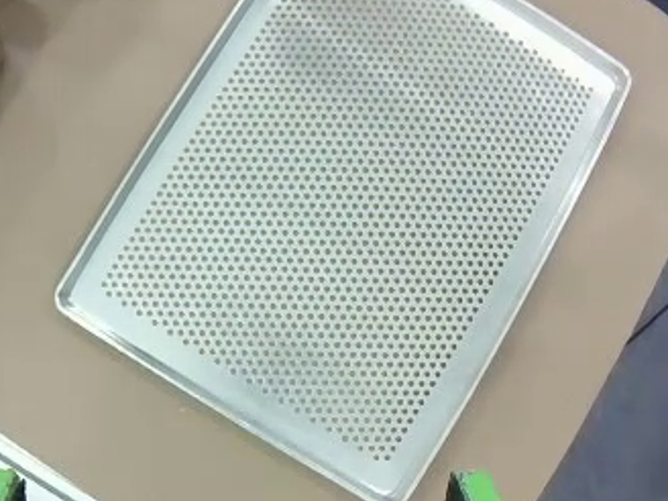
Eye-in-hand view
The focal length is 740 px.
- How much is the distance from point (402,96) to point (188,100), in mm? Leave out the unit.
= 167
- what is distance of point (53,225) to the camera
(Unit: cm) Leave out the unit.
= 54.3
